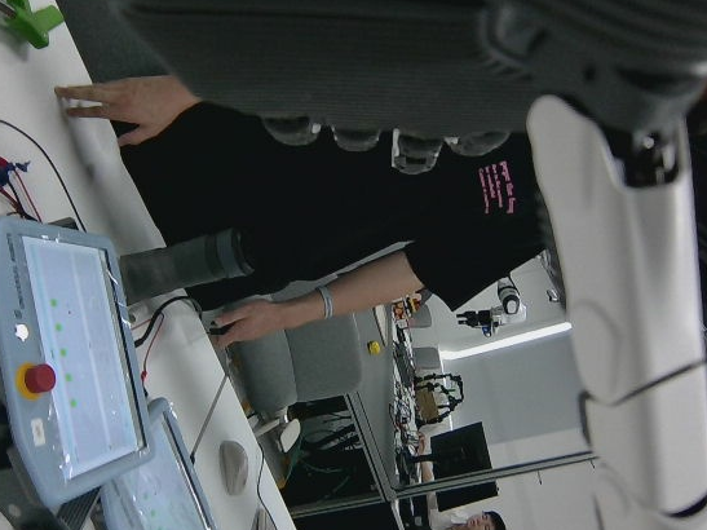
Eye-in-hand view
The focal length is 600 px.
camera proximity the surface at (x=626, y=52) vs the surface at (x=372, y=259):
The surface at (x=626, y=52)
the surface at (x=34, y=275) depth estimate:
612 mm
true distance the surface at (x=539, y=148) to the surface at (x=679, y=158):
22 mm
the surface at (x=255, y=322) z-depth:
1039 mm
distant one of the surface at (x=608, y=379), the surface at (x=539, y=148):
The surface at (x=608, y=379)
